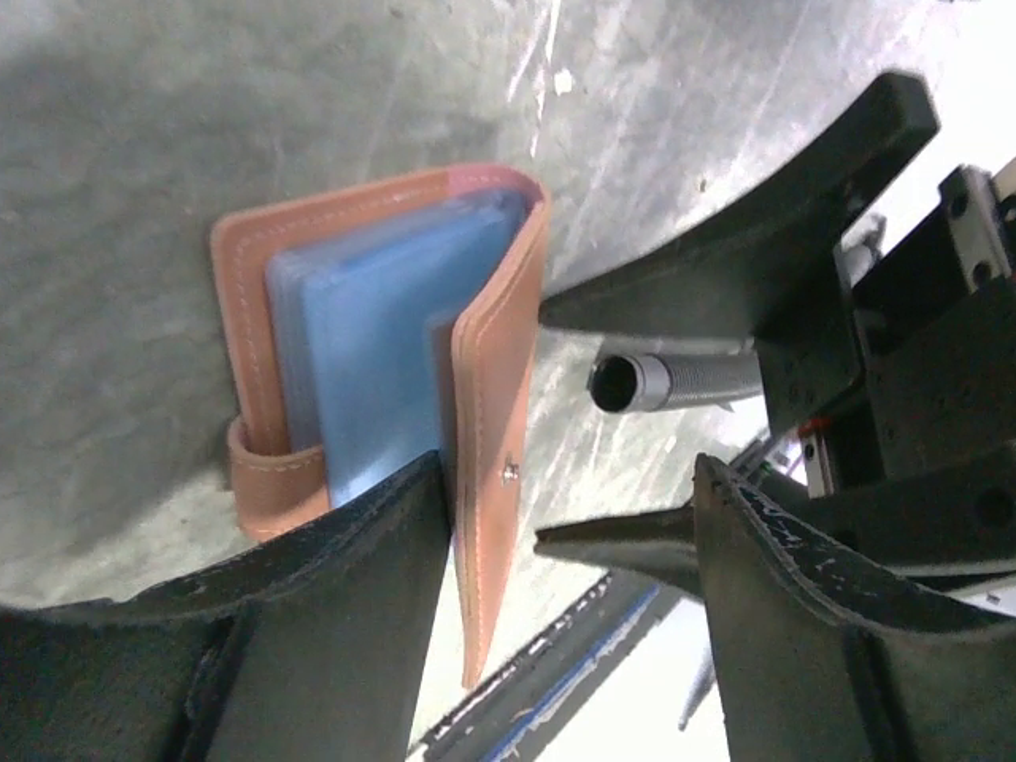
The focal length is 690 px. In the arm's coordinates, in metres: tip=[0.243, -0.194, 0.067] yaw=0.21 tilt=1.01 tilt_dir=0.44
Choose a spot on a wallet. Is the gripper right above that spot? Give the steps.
Wallet: at (281, 492)
Where the gripper would land: (505, 432)
Error right in the picture ≈ -0.040 m
Error up in the picture ≈ -0.001 m
Picture right, in the arm's axes = (cos(yaw), sin(yaw)) = (cos(0.21), sin(0.21)) = (0.978, 0.208)
Picture up, in the arm's axes = (-sin(yaw), cos(yaw)) = (-0.208, 0.978)
Move = error right * picture right + error up * picture up = -0.040 * (0.978, 0.208) + (-0.001) * (-0.208, 0.978) = (-0.039, -0.009) m
New position = tip + move = (0.243, -0.194) + (-0.039, -0.009) = (0.204, -0.203) m
Length of the move = sqrt((-0.039)^2 + (-0.009)^2) = 0.040 m
Lined up (within 0.02 m)? 0.040 >= 0.02, so no
